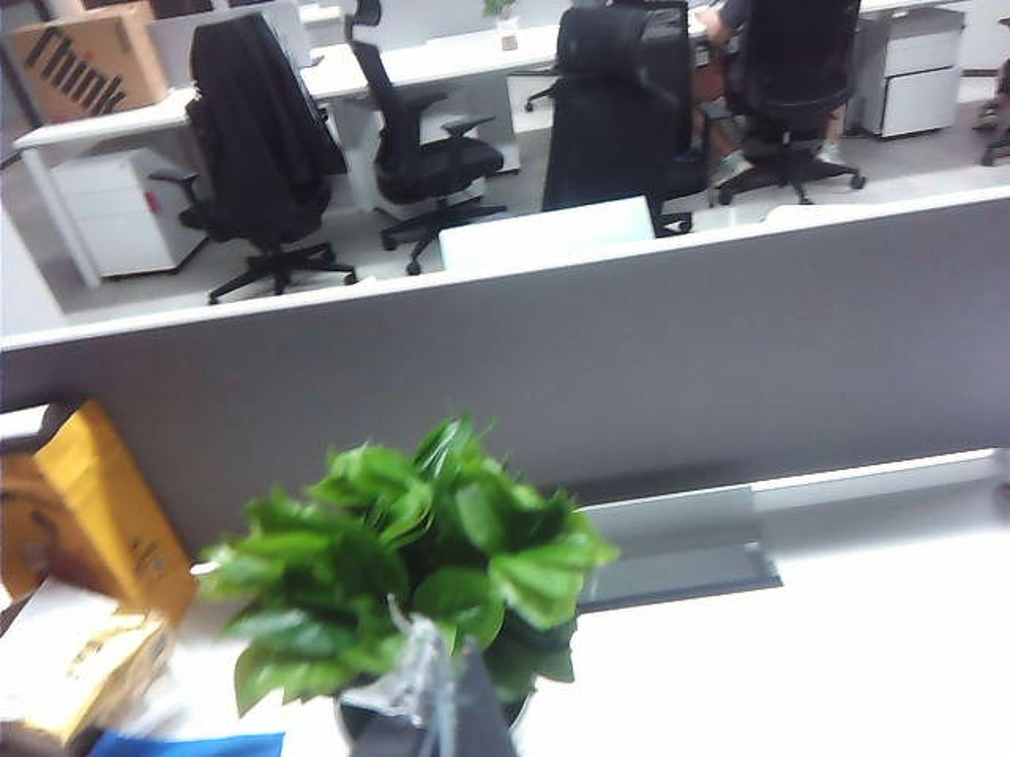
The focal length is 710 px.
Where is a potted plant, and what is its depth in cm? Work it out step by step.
Pixel: (439, 532)
Endpoints: (238, 635), (595, 531)
Apparent span = √((595 − 238)² + (635 − 531)²) = 372 px
Actual span ≈ 21.5 cm
Distance = focal length × actual span / apparent span = 710 × 21.5 / 372 = 41.0 cm
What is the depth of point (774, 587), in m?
0.743
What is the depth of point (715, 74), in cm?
349.7
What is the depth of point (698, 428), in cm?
79.2
